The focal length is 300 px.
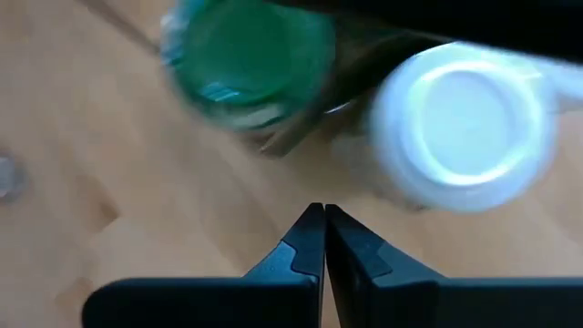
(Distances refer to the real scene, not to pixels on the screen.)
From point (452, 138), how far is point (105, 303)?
0.079 m

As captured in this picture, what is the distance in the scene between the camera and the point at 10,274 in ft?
0.780

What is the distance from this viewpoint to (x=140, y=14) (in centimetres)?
23.5

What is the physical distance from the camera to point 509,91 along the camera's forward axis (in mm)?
75

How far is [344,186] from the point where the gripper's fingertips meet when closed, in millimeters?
120

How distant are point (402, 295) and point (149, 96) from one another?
243 millimetres

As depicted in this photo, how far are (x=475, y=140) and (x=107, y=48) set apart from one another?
270 mm

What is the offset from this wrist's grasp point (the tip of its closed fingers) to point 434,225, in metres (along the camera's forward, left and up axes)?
(0.073, -0.075, -0.018)

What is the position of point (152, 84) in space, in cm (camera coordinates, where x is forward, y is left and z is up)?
(23.4, 11.4, 6.5)

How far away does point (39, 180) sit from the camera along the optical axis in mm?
237

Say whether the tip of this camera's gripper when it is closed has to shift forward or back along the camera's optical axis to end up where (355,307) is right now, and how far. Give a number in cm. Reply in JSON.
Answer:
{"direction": "back", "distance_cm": 4.1}

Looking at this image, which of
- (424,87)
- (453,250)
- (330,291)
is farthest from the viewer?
(330,291)

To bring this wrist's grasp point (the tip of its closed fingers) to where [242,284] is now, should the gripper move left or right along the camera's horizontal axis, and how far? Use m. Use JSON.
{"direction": "left", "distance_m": 0.017}

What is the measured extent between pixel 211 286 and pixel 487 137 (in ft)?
0.246

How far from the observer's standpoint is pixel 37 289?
237mm

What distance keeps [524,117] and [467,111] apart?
0.047 feet

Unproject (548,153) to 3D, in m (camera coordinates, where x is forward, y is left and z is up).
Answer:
(0.179, -0.154, 0.008)

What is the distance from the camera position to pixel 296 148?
0.228m

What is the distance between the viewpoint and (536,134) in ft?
0.247

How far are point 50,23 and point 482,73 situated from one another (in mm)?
310

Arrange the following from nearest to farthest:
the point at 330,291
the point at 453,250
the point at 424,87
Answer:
the point at 424,87 < the point at 453,250 < the point at 330,291

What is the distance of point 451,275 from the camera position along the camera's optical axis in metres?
0.182

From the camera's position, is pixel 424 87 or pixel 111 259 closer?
pixel 424 87

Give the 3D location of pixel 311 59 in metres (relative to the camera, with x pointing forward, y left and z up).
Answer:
(0.077, -0.004, 0.028)

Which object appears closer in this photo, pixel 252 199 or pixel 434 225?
pixel 434 225

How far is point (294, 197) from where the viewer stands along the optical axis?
0.229 meters

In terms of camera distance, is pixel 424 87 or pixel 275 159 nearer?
pixel 424 87
